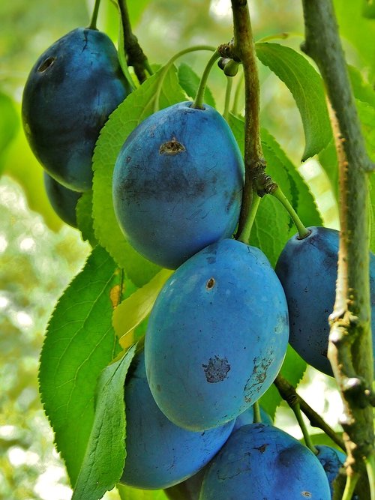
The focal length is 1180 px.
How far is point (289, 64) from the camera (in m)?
0.32
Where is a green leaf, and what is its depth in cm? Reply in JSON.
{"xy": [77, 356], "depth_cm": 34.9}
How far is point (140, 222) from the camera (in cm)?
28.3
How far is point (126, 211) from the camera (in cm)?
28.6
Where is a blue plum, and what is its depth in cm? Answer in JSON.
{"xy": [215, 335], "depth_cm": 26.5}
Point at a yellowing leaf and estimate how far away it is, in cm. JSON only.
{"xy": [138, 304], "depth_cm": 31.6}
